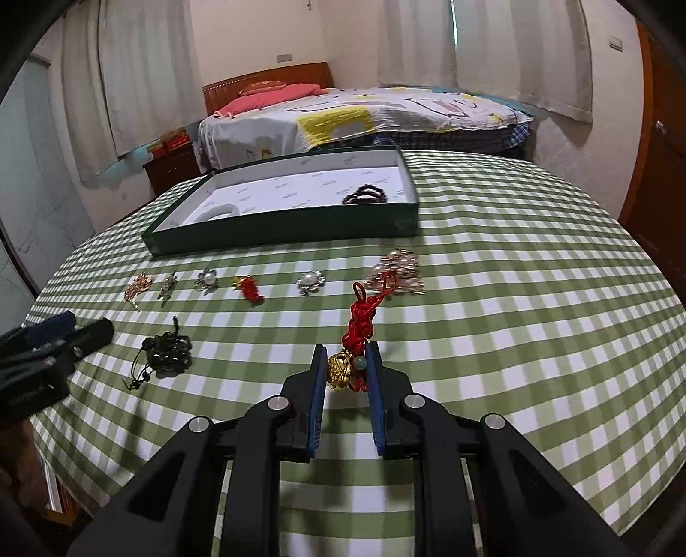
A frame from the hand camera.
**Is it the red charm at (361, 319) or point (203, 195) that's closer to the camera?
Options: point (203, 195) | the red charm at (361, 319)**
the red charm at (361, 319)

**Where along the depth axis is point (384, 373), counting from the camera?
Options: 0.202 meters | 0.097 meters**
0.097 meters

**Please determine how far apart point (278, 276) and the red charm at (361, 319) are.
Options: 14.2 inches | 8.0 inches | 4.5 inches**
4.5 inches

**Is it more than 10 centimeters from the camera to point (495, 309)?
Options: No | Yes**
Yes

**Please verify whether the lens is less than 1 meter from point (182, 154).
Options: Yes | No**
No

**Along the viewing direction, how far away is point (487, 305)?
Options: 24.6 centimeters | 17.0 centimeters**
17.0 centimeters

